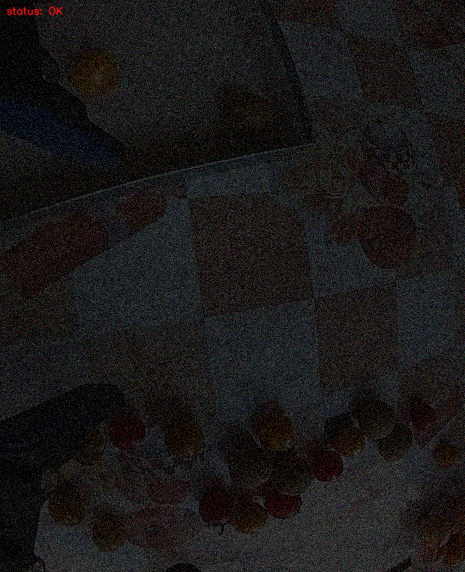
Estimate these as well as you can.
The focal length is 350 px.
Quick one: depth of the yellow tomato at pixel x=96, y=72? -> 0.133 m
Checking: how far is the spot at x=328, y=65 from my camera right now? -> 0.195 m
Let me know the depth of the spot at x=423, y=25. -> 0.218 m
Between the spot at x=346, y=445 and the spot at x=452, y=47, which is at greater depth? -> the spot at x=452, y=47
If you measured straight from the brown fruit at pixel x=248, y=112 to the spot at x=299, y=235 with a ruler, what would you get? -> 0.074 m
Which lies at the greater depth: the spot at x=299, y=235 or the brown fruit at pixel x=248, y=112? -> the spot at x=299, y=235
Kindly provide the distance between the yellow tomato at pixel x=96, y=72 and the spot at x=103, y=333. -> 0.131 m
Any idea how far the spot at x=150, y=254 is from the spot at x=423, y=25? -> 0.319 m
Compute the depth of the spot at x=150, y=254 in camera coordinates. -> 0.173 m
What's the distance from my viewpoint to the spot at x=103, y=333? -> 0.169 m
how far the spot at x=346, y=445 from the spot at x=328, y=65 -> 0.249 m
